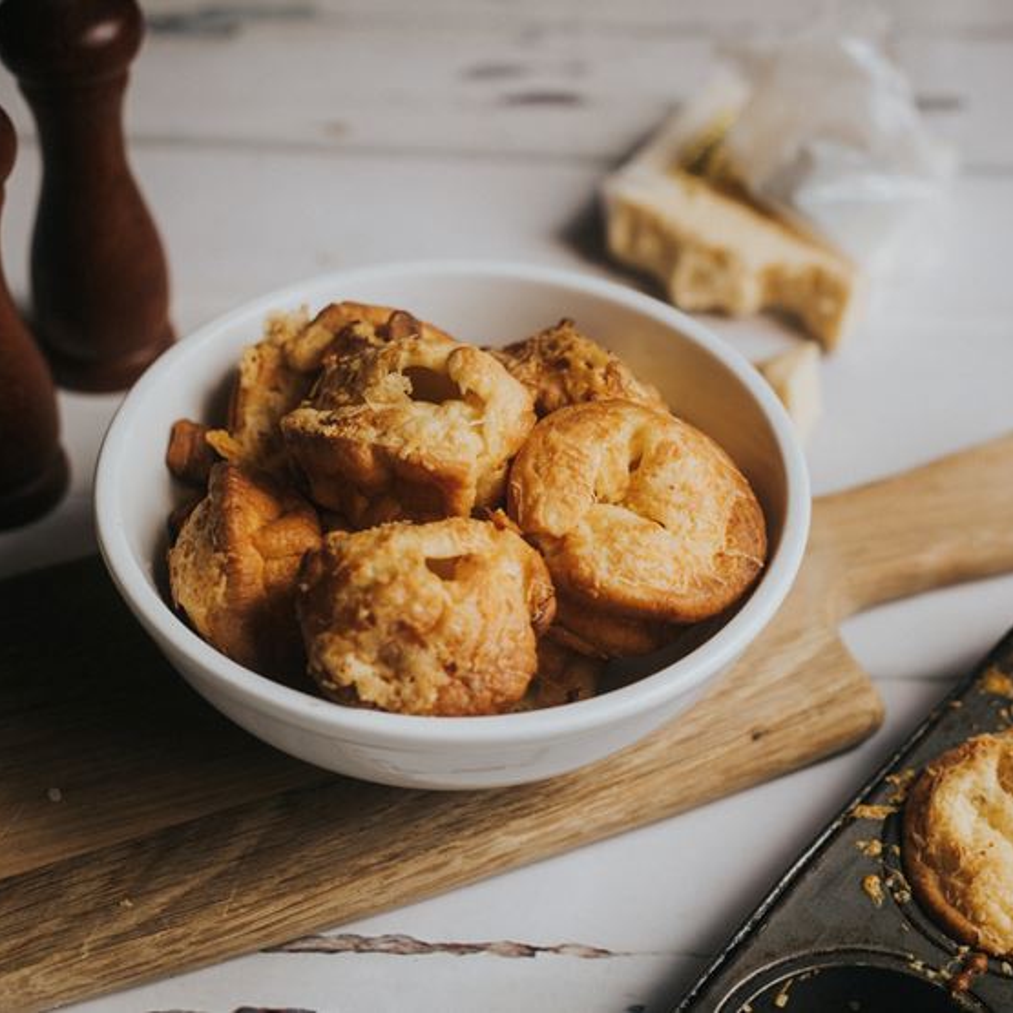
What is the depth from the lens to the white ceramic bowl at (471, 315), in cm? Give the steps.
Opposite edges: (93, 526), (809, 526)
True size parallel to the image plane ~ 20.1 cm
Size in pixels = 809 - 93 = 716 px
Focal length ~ 2110 px
Distance from the camera = focal length * true size / size in pixels = 2110 * 20.1 / 716 = 59.2 cm
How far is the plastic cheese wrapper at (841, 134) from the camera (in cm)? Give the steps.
Opposite edges: (859, 33), (859, 262)
True size parallel to the image plane ~ 9.1 cm
Size in pixels = 262 - 33 = 229 px
Distance from the camera = focal length * true size / size in pixels = 2110 * 9.1 / 229 = 83.8 cm
